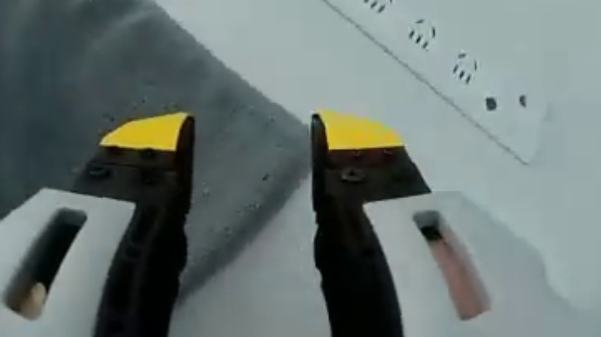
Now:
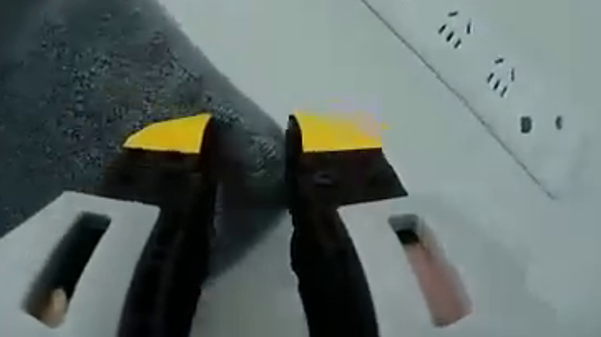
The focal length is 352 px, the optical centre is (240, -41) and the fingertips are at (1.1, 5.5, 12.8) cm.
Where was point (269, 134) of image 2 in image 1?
[296, 134]
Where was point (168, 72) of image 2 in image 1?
[205, 90]
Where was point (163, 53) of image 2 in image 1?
[201, 76]
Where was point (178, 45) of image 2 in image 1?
[213, 68]
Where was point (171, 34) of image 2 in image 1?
[207, 59]
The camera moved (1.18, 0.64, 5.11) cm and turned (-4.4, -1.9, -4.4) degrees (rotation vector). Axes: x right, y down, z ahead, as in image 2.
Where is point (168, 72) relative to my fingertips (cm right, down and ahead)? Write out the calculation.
In image 1: (205, 90)
Lens distortion: small
Corrected for the turn = (205, 90) rotated by (4.4, 1.9, 4.4) degrees = (209, 57)
Parallax in x = 209 - 168 = 41 px
Pixels from centre = 209 - 240 = -31 px
Depth = (focal length · move right - pixels from centre · move ahead) / parallax = (352 · 1.18 - (-31) · 5.11) / 41 = (415.36 - (-158.41)) / 41 = 573.77 / 41 = 14.0 cm
Right of the camera ≈ -3.0 cm
Down from the camera ≈ 4.7 cm
From the fingertips = (right, down, depth) - fingertips = (-3.0, 4.7, 14.0) - (1.1, 5.5, 12.8) = (-4.1, -0.8, 1.2) cm
Between the fingers? maybe
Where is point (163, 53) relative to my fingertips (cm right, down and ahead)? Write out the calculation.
In image 1: (201, 76)
Lens distortion: small
Corrected for the turn = (201, 76) rotated by (4.4, 1.9, 4.4) degrees = (206, 44)
Parallax in x = 206 - 163 = 43 px
Pixels from centre = 206 - 240 = -34 px
Depth = (focal length · move right - pixels from centre · move ahead) / parallax = (352 · 1.18 - (-34) · 5.11) / 43 = (415.36 - (-173.74)) / 43 = 589.1 / 43 = 13.7 cm
Right of the camera ≈ -3.1 cm
Down from the camera ≈ 3.9 cm
From the fingertips = (right, down, depth) - fingertips = (-3.1, 3.9, 13.7) - (1.1, 5.5, 12.8) = (-4.2, -1.6, 0.9) cm
Between the fingers? maybe
